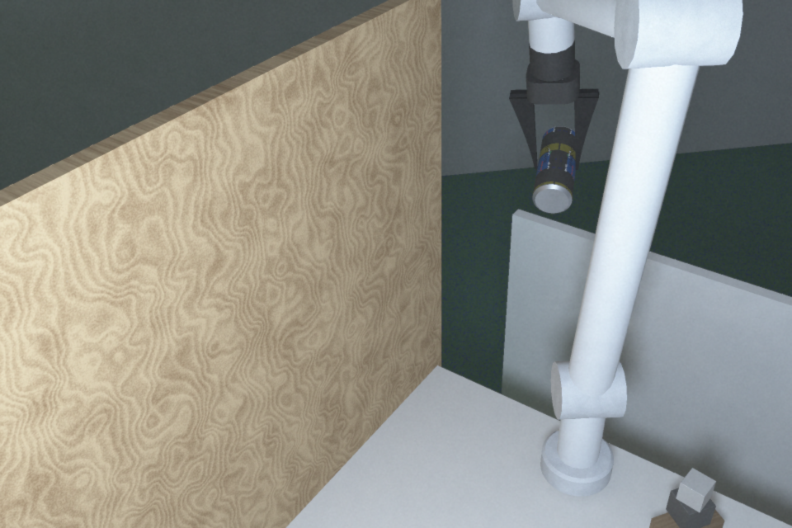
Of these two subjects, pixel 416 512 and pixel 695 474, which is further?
pixel 416 512

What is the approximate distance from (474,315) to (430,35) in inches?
76.21

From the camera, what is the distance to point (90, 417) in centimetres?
67.2

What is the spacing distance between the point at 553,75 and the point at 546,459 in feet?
1.615

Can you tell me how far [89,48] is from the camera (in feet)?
9.985

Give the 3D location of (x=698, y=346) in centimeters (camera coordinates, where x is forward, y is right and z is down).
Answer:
(125.8, 48.0, 13.0)

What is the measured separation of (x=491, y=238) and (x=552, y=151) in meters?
2.061

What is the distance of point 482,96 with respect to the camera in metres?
3.371

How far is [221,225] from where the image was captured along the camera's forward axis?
72.9 centimetres

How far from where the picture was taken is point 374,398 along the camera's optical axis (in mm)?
1096

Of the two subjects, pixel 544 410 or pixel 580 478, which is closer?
pixel 580 478

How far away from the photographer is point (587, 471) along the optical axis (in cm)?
102.1

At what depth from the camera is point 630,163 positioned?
27.62 inches

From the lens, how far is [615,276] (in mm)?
798

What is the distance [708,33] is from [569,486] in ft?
2.051

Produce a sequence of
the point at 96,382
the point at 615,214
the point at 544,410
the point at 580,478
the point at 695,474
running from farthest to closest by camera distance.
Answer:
the point at 544,410 → the point at 580,478 → the point at 695,474 → the point at 615,214 → the point at 96,382

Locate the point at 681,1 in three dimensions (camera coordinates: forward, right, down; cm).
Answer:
(59.2, 21.3, -19.6)

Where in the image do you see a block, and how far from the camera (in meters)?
[695, 490], 0.925 meters
